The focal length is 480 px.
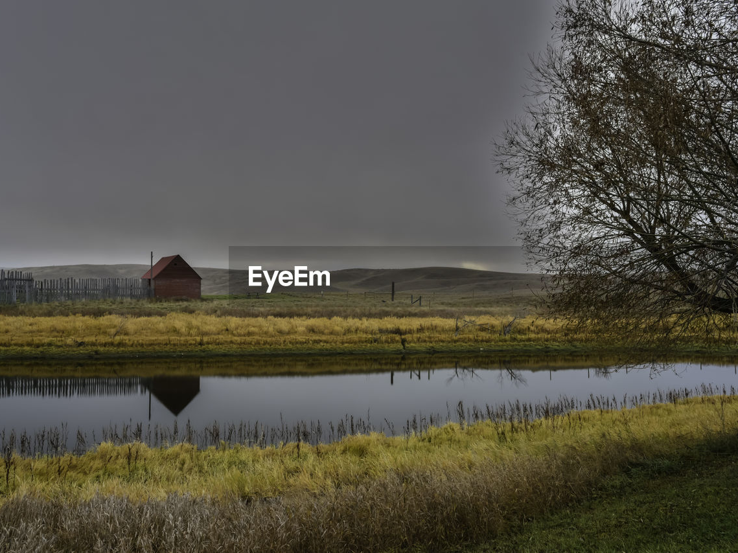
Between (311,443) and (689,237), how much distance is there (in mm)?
8533

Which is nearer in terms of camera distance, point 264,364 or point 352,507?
point 352,507

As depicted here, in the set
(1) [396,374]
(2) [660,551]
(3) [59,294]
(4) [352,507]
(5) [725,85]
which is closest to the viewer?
(2) [660,551]

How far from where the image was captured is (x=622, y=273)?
25.2ft

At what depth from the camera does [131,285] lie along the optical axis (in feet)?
156

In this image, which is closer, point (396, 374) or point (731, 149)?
point (731, 149)

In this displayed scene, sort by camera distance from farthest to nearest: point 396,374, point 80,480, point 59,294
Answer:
point 59,294 → point 396,374 → point 80,480

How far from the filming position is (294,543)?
4820 mm

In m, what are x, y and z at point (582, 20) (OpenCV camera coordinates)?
(3.55, -4.28, 8.15)

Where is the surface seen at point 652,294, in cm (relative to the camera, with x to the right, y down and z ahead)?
(465, 30, 806)

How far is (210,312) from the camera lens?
125 feet

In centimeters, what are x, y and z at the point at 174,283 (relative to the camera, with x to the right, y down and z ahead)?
(-2075, 74, 5051)

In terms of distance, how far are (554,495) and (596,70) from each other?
6705mm

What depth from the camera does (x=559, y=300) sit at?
8350 millimetres

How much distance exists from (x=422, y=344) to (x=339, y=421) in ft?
47.9

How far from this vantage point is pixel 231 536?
4876mm

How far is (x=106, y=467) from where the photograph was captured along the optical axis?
891 cm

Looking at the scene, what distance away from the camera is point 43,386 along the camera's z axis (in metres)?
17.0

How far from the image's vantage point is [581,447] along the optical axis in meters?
8.41

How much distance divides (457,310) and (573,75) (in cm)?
3877

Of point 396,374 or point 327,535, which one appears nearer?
point 327,535

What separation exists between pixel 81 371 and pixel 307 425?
1254 centimetres

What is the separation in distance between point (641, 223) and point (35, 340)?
86.2 ft
